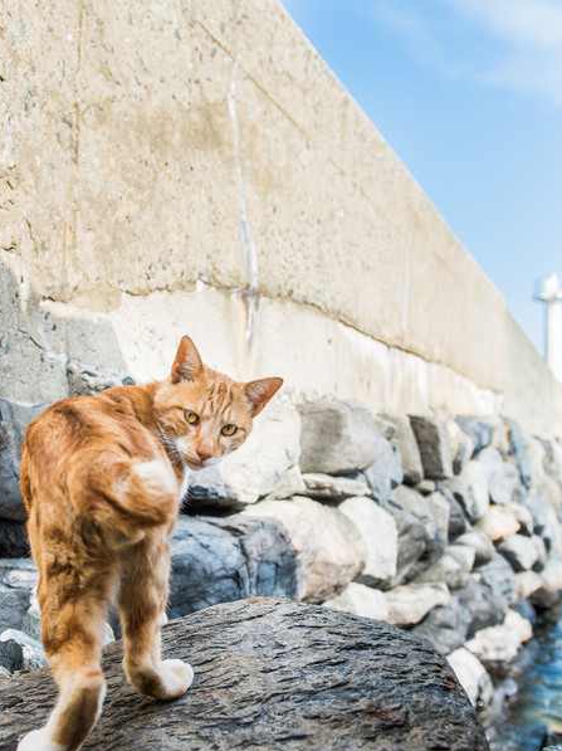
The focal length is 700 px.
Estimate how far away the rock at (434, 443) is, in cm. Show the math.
Opposite edges: (427, 415), (441, 479)
True size ~ 39.7 cm
Size in the image = sqrt((441 - 427)**2 + (479 - 415)**2) = 66 px
Depth = focal length * true size / size in the image = 700 * 39.7 / 66 = 421.1 cm
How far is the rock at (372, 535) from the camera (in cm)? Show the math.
Opposite edges: (360, 496), (385, 587)
True size ~ 40.3 cm
Size in the image = sqrt((385 - 360)**2 + (587 - 496)**2) = 94 px
Depth = focal length * true size / size in the image = 700 * 40.3 / 94 = 300.1 cm
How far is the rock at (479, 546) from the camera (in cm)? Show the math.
Opposite edges: (464, 532), (489, 561)
True size ~ 24.0 cm
Size in the image = sqrt((489 - 464)**2 + (561 - 532)**2) = 38 px
Depth = focal length * true size / size in the image = 700 * 24.0 / 38 = 442.1 cm
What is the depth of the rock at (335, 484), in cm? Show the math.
Opposite edges: (304, 485), (370, 488)
True size ~ 26.8 cm
Size in the image = sqrt((370 - 304)**2 + (488 - 485)**2) = 66 px
Depth = focal length * true size / size in the image = 700 * 26.8 / 66 = 284.2 cm
